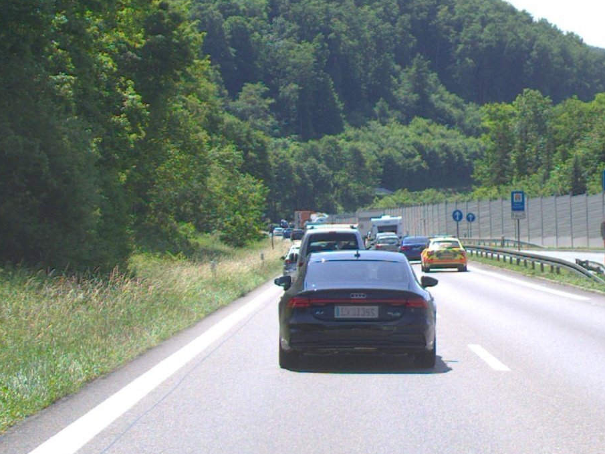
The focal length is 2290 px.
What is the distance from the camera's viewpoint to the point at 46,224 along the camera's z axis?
46.5 m

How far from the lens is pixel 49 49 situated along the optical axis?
4878 centimetres

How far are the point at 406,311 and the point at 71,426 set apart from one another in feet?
26.0

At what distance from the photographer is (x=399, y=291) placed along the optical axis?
26.0 metres

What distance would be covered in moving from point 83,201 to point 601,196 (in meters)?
19.0

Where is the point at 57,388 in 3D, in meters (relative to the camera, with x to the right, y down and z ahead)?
(-2.25, 1.47, 21.02)

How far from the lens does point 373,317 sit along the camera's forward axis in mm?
26018

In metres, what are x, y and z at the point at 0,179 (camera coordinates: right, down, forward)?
(-6.11, -0.95, 46.55)

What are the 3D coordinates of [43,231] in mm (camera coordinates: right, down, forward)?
(-5293, 103, 46971)

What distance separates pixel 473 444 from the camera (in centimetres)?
1717

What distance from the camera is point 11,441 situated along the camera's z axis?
1728cm

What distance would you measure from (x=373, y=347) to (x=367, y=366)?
61.1 inches

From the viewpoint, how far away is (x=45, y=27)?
47.3 meters

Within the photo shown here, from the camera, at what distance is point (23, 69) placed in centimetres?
4726

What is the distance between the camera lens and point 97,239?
5355cm
